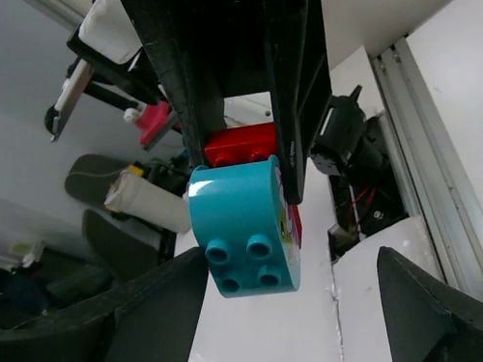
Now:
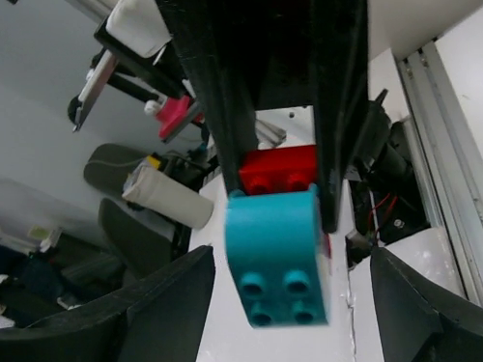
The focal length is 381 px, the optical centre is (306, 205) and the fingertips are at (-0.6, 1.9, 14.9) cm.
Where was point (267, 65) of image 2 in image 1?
[237, 59]
